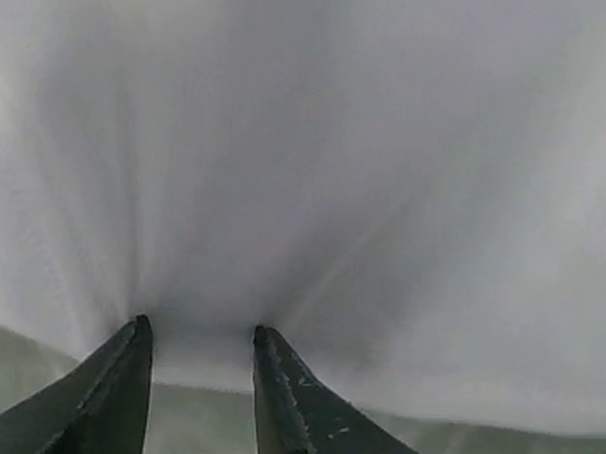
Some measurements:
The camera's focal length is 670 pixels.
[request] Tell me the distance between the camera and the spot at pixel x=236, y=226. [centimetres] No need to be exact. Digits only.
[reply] 14
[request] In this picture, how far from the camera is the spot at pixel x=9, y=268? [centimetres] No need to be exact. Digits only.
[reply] 14
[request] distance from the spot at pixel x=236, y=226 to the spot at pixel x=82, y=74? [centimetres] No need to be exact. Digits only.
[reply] 4
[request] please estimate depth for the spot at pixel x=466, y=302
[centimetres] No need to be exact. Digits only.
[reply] 15
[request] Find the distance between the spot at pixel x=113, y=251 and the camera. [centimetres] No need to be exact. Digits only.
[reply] 14
